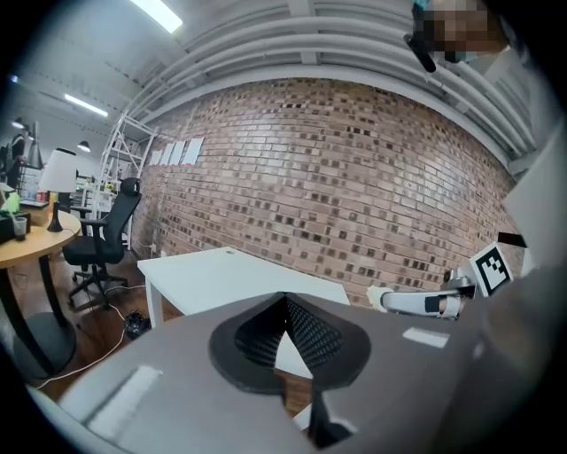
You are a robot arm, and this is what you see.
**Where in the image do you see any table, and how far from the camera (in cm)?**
<221, 276>, 50.2 cm

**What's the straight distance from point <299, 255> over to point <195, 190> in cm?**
~104.4 cm

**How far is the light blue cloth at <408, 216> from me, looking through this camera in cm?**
no light blue cloth in this image

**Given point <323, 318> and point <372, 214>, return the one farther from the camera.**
point <372, 214>

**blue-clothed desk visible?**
no

